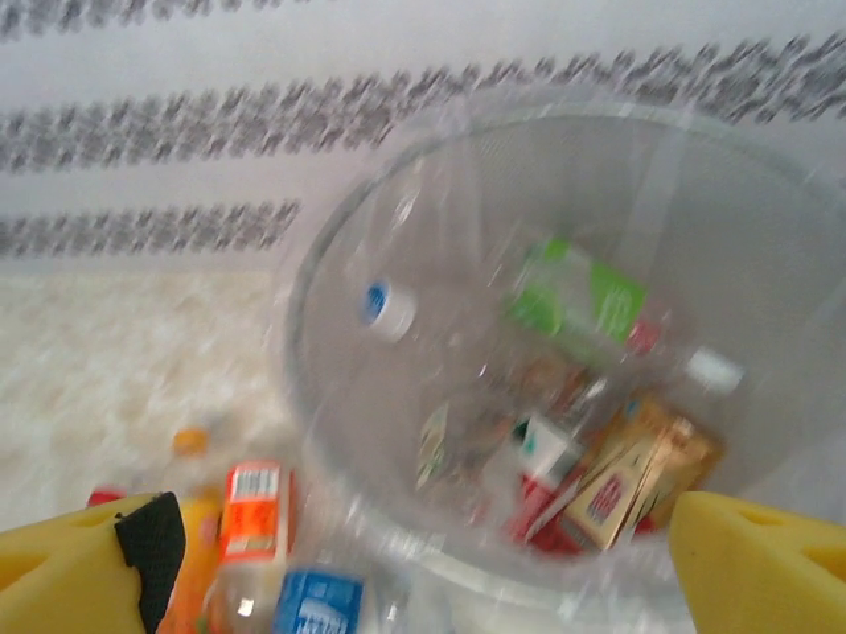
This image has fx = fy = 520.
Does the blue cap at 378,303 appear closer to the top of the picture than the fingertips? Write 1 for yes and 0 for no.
1.

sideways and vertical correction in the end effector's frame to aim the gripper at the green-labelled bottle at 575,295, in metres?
Move 0.097 m right and 0.055 m down.

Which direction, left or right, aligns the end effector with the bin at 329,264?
Left, I think.

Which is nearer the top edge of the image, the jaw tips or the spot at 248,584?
The jaw tips are closer to the top edge than the spot at 248,584.

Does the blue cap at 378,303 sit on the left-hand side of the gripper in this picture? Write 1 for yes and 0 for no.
1

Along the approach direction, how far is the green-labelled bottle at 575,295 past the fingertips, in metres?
Approx. 0.235 m.

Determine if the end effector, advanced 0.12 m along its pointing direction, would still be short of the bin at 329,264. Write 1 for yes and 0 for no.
1

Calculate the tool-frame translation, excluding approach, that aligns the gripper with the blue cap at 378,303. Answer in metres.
The gripper should go 0.024 m left and 0.042 m down.

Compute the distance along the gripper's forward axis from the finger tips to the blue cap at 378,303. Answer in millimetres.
194 mm in the pointing direction.

